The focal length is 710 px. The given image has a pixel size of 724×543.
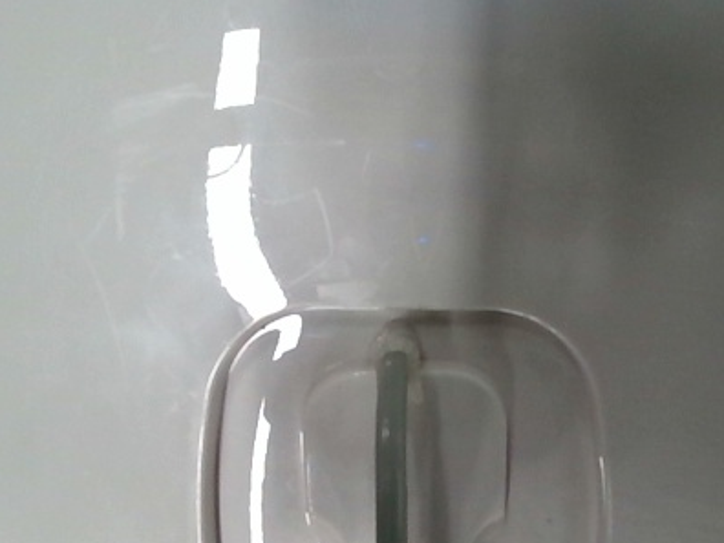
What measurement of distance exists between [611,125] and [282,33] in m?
0.095

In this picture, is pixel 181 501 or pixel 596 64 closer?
pixel 596 64

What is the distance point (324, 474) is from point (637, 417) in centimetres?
9.8

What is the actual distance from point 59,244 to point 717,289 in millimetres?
197

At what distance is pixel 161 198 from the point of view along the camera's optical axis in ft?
0.713

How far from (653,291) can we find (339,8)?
0.120m

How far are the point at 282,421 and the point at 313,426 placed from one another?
1.0 cm

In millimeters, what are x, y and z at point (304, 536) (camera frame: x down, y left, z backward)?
(83, 18, -218)

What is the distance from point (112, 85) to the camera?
0.212m

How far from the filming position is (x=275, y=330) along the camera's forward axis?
0.709 ft

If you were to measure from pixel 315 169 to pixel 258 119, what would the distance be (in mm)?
21

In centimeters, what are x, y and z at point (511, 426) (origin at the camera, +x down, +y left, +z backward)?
(4.8, -4.6, -21.2)

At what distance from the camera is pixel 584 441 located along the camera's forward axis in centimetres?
21.1

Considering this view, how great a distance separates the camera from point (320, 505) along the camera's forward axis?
215 mm

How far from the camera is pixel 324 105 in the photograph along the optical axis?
0.205 m

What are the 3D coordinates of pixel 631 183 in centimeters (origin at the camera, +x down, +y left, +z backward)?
(-2.5, -7.8, -19.9)

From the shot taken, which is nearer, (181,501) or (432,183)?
(432,183)

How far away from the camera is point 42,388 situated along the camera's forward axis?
0.224 m

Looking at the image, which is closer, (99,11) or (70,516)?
(99,11)

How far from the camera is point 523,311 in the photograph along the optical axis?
0.209 m

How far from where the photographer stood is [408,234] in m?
0.207
